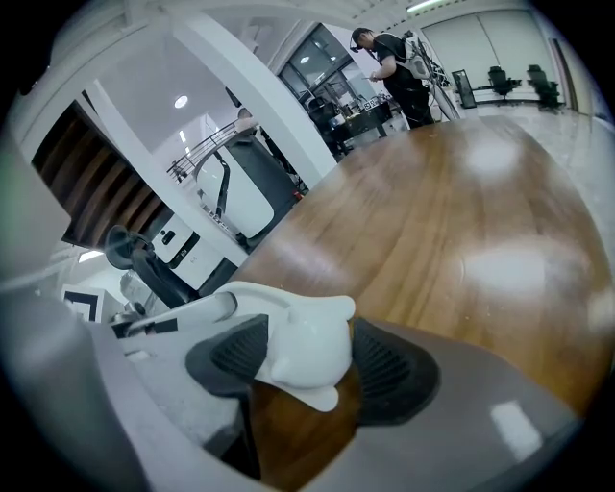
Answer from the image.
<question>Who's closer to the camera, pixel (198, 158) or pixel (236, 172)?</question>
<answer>Pixel (236, 172).</answer>
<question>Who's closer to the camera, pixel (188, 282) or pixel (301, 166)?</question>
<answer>Pixel (301, 166).</answer>
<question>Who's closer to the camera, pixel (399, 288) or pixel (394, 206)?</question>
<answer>Pixel (399, 288).</answer>
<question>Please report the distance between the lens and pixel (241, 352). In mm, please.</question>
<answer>Approximately 66 mm.</answer>
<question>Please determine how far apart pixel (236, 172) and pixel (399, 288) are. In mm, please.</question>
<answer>Approximately 1327 mm.</answer>
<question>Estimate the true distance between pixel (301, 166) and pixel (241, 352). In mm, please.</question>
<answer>Approximately 1160 mm.</answer>
